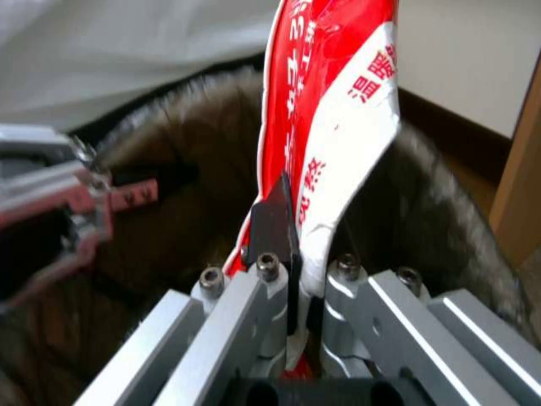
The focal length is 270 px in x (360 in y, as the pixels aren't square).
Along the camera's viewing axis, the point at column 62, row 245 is 13.3 cm out.
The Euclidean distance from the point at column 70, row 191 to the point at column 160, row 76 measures 39.5 cm.
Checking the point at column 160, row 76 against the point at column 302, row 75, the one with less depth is the point at column 302, row 75.
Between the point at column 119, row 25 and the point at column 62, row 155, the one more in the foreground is the point at column 62, row 155.
